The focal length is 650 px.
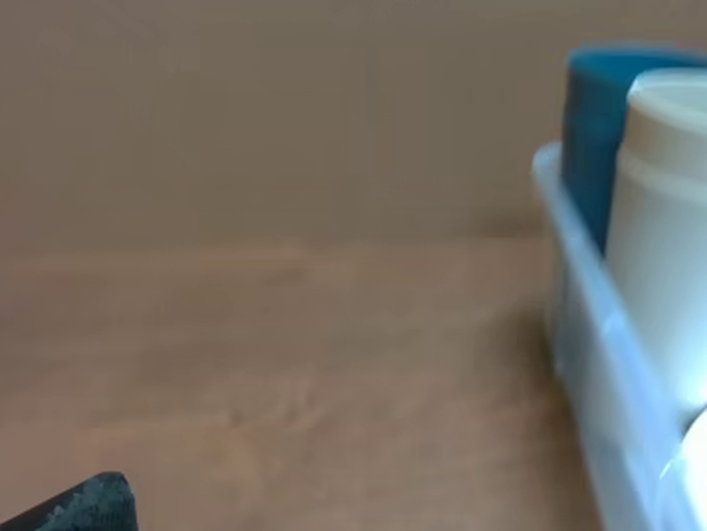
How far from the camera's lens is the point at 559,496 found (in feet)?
1.109

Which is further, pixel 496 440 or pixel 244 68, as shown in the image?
pixel 244 68

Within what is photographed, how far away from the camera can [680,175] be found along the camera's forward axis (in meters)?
0.269

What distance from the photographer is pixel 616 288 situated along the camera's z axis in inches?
12.72

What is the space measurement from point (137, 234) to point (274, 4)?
25.2 centimetres

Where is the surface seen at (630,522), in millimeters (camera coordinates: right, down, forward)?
(141, 131, 308)

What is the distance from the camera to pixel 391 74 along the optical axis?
57.1 cm

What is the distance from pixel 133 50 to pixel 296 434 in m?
0.359

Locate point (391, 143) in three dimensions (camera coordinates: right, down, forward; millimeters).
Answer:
(36, -112, 600)

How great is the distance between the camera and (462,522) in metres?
0.330

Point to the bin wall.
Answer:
(612, 377)

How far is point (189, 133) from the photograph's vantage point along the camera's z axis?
0.603m

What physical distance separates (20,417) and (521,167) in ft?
1.470

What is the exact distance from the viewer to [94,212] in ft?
2.101

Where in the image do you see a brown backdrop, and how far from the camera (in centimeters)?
[179, 80], 58.1 centimeters

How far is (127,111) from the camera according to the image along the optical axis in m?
0.596

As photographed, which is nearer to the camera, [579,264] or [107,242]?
[579,264]

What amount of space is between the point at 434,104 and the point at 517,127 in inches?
3.20

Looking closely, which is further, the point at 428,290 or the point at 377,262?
the point at 377,262
